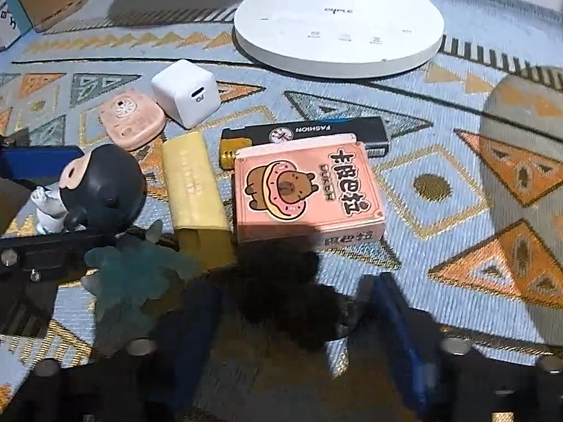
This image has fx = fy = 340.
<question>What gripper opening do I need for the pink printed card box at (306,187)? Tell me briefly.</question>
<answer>Around 5.5 cm across.</answer>
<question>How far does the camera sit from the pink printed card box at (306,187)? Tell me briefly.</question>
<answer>It's 13.1 cm away.</answer>
